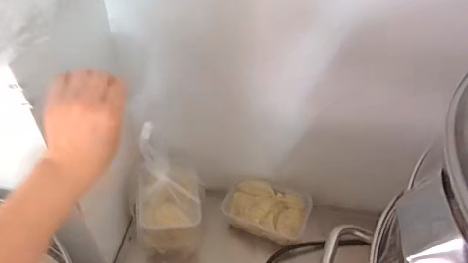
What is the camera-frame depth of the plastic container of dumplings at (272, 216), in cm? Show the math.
Edges: (226, 194), (306, 225)
Actual size across the view ≈ 17.9 cm
Size in the image = √((306 - 226)² + (225 - 194)²) = 86 px
Focal length ≈ 370 px
Depth = focal length · actual size / size in the image = 370 · 17.9 / 86 = 77.0 cm
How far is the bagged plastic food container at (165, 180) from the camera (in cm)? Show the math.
Edges: (152, 122), (150, 252)
Actual size across the view ≈ 24.2 cm
Size in the image = √((152 - 150)² + (252 - 122)²) = 130 px
Depth = focal length · actual size / size in the image = 370 · 24.2 / 130 = 68.9 cm
